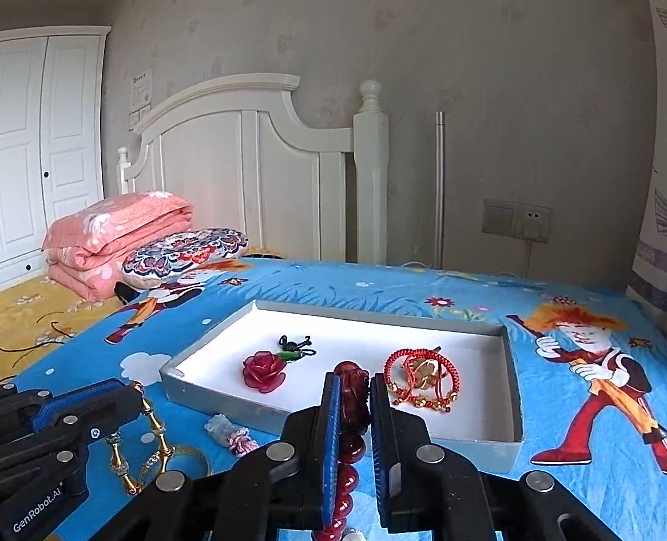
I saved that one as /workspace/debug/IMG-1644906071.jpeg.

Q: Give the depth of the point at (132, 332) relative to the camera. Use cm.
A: 41.5 centimetres
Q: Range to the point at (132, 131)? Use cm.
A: 161.6 centimetres
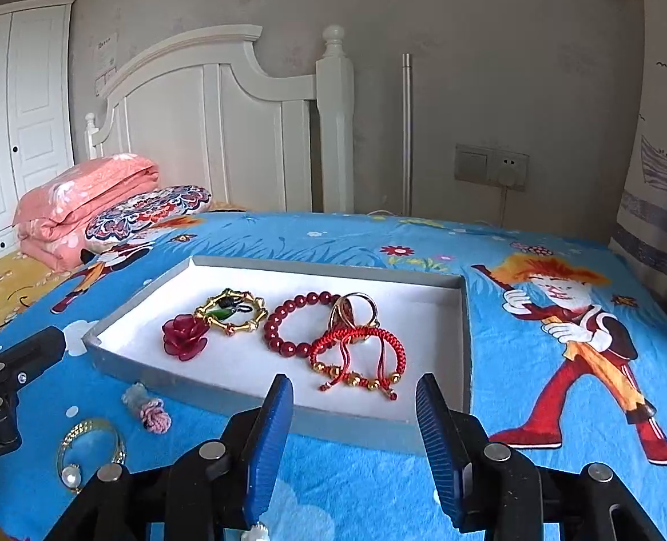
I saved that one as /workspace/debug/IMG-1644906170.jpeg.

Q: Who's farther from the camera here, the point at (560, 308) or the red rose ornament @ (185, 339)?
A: the point at (560, 308)
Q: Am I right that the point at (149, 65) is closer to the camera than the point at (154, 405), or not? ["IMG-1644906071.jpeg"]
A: no
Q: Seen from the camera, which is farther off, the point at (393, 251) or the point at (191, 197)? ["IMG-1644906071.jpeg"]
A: the point at (191, 197)
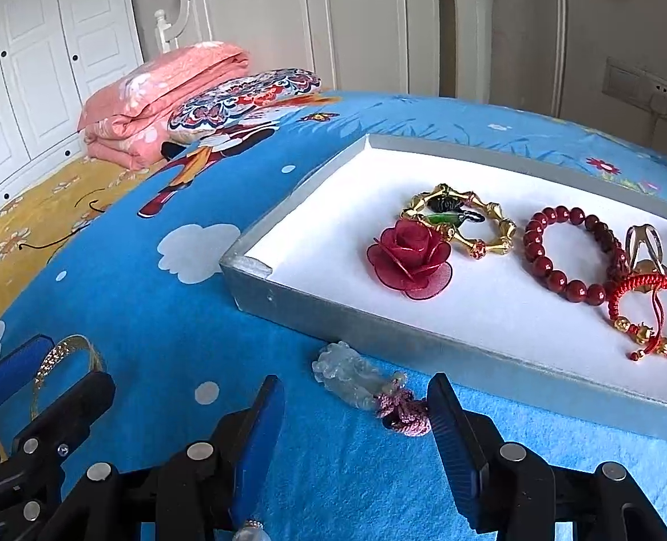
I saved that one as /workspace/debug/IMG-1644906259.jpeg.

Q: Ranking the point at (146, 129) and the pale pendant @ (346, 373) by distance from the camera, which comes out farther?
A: the point at (146, 129)
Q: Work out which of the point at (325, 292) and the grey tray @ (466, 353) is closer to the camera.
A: the grey tray @ (466, 353)
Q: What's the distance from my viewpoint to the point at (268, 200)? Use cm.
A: 26.6 centimetres
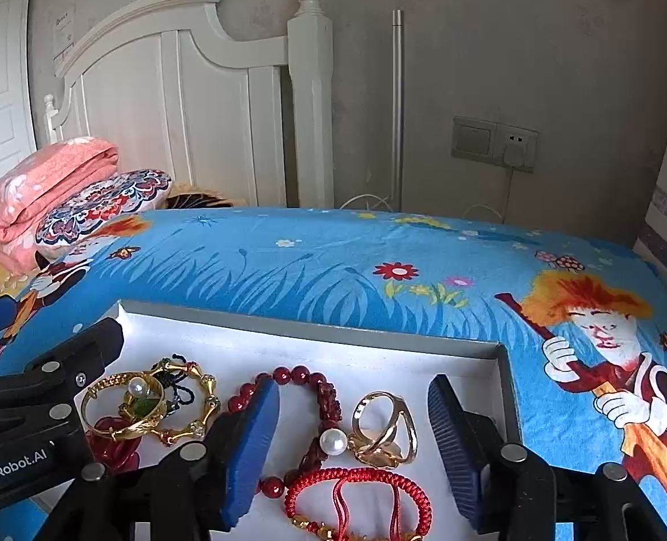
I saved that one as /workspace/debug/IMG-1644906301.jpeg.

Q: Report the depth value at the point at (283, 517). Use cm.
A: 13.9 centimetres
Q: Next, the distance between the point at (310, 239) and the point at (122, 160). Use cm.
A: 105.5 centimetres
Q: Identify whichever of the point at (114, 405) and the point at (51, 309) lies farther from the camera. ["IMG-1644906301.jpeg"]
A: the point at (51, 309)
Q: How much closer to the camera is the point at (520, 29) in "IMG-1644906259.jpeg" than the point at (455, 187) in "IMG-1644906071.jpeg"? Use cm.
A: 29.9 centimetres
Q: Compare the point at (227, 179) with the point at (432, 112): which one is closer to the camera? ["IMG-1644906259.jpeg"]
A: the point at (227, 179)
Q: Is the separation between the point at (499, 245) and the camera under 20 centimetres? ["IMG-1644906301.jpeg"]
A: no
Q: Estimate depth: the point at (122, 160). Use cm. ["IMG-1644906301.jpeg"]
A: 105.7 centimetres
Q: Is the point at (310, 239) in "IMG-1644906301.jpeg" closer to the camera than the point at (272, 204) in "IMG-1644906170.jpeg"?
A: yes
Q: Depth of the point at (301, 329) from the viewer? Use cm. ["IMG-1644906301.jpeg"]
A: 22.1 centimetres
